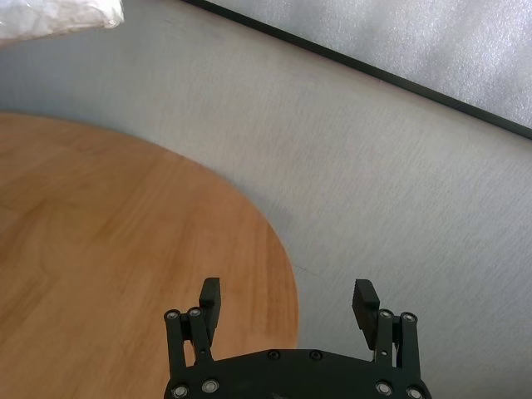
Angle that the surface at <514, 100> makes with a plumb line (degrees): 1°
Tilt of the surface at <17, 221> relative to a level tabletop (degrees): 0°
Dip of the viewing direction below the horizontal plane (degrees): 27°
